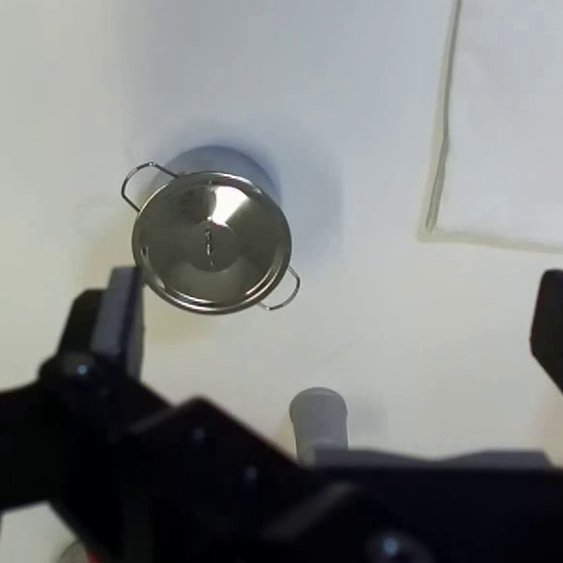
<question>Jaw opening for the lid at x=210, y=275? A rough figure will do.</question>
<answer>10 centimeters</answer>
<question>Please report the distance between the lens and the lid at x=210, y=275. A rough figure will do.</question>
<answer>45 centimeters</answer>
